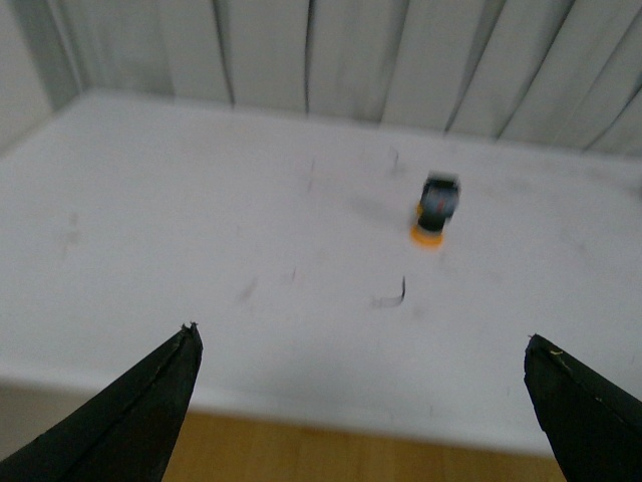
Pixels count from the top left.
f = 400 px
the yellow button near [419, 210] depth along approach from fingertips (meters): 0.316
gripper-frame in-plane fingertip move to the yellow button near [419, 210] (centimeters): 9.7 to the right, then 11.3 down
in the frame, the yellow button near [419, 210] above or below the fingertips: above
